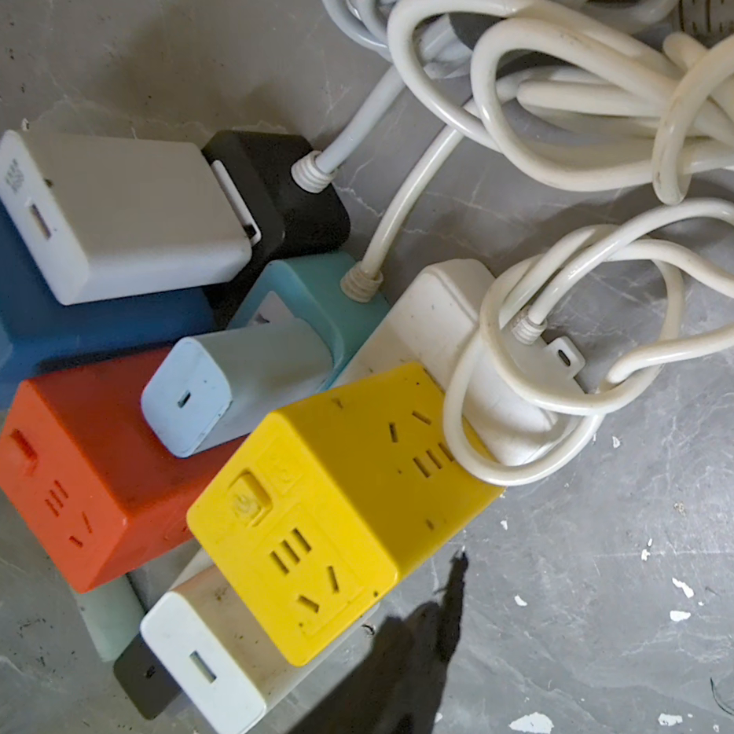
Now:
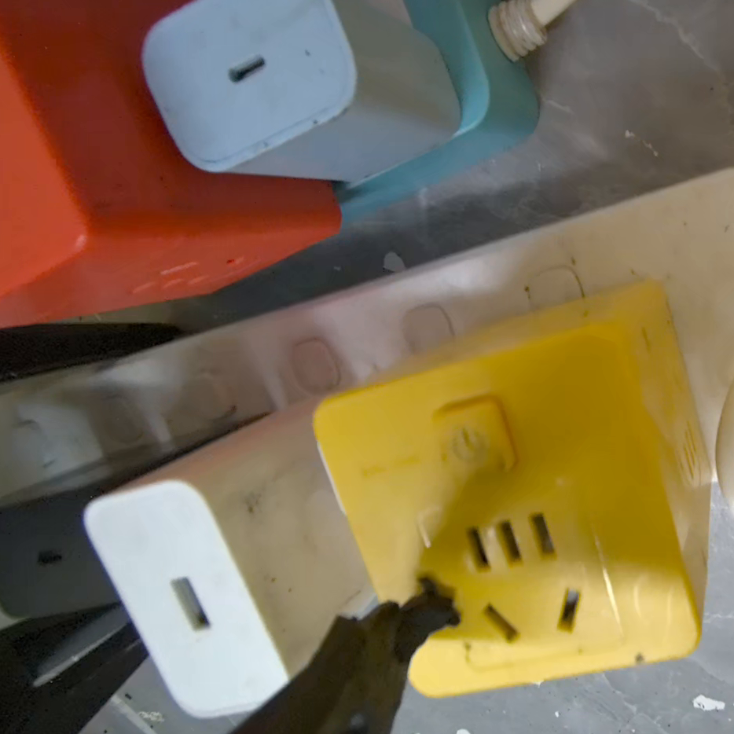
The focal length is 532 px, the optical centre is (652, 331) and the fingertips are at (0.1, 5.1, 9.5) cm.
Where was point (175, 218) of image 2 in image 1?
[174, 487]
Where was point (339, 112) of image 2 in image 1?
[228, 405]
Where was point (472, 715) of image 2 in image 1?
out of view
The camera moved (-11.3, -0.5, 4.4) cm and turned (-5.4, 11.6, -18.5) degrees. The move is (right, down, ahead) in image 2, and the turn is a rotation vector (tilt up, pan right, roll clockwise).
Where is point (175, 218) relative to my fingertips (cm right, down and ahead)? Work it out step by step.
Match in image 1: (174, 487)
Lens distortion: small
With the camera's turn undone = (174, 487) rotated by (5.4, -11.6, 18.5) degrees = (-85, 250)
Shift in x = -85 - 175 = -260 px
Pixels from centre = -85 - 652 = -737 px
Depth = (focal length * move right - pixels from centre * move ahead) / shift = (532 * (-11.3) - (-737) * 4.4) / (-260) = (-6011.6 - (-3242.8)) / (-260) = -2768.8 / (-260) = 10.6 cm
Right of the camera: about -9.6 cm
Down from the camera: about -2.1 cm
Offset = (right, down, depth) - fingertips = (-9.6, -2.1, 10.6) - (0.1, 5.1, 9.5) = (-9.7, -7.2, 1.1) cm
Between the fingers? no
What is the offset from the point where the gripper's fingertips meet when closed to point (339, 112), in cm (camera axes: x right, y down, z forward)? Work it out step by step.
Match in image 1: (228, 405)
Lens distortion: small
With the camera's turn undone = (228, 405) rotated by (5.4, -11.6, 18.5) degrees = (20, 177)
Shift in x = 20 - 339 = -319 px
Pixels from centre = 20 - 652 = -632 px
Depth = (focal length * move right - pixels from centre * move ahead) / shift = (532 * (-11.3) - (-632) * 4.4) / (-319) = (-6011.6 - (-2780.8)) / (-319) = -3230.8 / (-319) = 10.1 cm
Right of the camera: about -6.0 cm
Down from the camera: about -3.9 cm
Offset = (right, down, depth) - fingertips = (-6.0, -3.9, 10.1) - (0.1, 5.1, 9.5) = (-6.1, -9.0, 0.6) cm
Between the fingers? no
